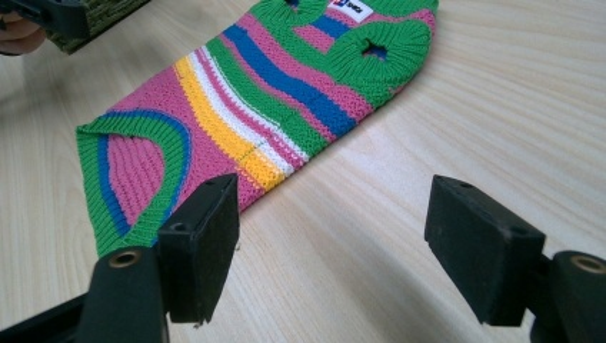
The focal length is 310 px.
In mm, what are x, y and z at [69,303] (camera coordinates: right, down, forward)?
(-45, 26, 60)

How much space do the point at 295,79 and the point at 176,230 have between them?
0.157m

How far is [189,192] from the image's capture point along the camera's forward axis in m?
0.181

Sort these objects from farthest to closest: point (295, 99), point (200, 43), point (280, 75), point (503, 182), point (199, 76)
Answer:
point (200, 43) > point (199, 76) > point (280, 75) > point (295, 99) > point (503, 182)

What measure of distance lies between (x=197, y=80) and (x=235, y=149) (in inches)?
3.32

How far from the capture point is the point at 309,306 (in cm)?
13.9

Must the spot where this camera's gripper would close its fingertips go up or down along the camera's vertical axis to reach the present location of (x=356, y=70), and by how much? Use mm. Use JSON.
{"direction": "up", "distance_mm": 67}

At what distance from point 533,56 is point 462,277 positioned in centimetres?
15.5

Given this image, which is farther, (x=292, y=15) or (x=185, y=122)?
(x=292, y=15)

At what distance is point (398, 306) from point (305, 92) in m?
0.129

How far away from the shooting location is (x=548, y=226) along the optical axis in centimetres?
12.7

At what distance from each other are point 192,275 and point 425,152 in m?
0.133

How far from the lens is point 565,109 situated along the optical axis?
0.493 ft

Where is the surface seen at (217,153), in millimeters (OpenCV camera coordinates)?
(-53, -11, 193)

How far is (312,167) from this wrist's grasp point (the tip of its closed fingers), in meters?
0.065

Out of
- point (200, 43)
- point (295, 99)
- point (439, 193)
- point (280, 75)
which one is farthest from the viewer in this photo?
point (200, 43)

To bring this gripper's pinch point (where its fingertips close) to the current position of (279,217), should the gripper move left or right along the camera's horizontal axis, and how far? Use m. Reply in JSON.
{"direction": "left", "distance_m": 0.021}

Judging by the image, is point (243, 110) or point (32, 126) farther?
point (32, 126)

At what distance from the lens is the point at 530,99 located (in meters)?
0.158

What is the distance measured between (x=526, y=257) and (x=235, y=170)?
5.72 inches

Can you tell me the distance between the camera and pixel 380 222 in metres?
0.149

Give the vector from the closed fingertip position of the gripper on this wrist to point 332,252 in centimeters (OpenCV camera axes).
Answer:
(0.5, 3.2, 3.6)

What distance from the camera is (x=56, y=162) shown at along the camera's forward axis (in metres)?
0.254

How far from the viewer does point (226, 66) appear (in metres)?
0.237

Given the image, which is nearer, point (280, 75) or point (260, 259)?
point (260, 259)

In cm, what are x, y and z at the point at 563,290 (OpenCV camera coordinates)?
(4.8, 2.2, 5.6)

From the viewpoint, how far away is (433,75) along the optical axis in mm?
185
